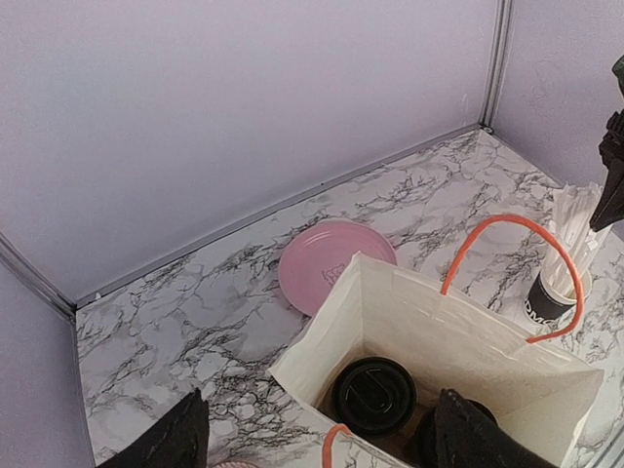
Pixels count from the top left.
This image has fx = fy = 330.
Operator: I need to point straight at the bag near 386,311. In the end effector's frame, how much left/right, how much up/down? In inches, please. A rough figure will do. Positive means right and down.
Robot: 2, 3
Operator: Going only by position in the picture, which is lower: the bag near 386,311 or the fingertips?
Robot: the fingertips
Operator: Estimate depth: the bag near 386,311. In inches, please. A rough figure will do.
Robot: 11
